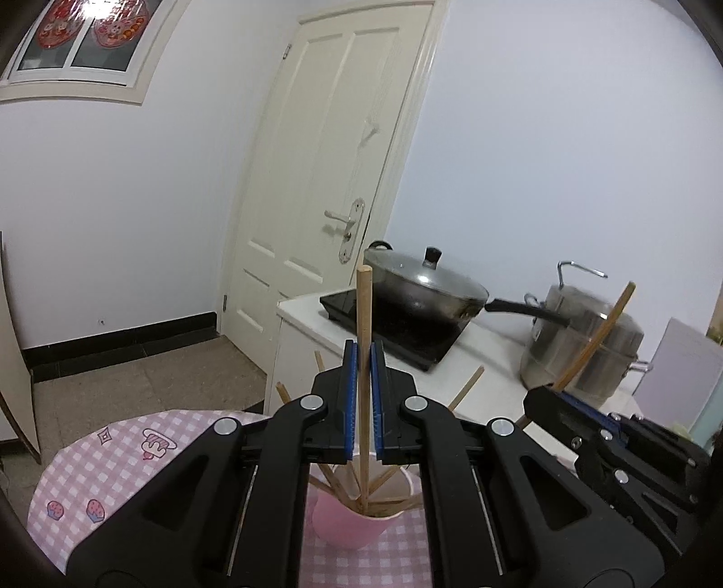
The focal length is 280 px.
(1) Quick one: depth of the white door near [326, 190]? Reply in plain English.
Solution: That's 109.7 cm.
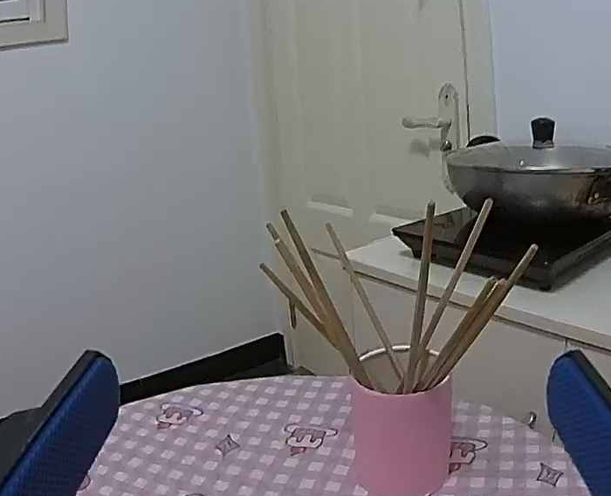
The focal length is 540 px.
(2) Quick one: depth of the lidded wok near [545, 171]? Reply in plain English.
Solution: That's 64.9 cm.
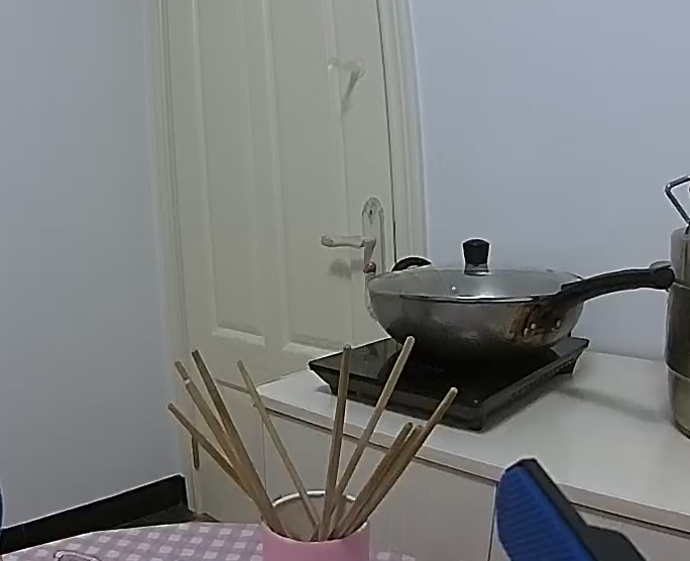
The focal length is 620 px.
(3) Quick one: depth of the lidded wok near [473, 312]? Reply in plain English.
Solution: That's 75.6 cm.
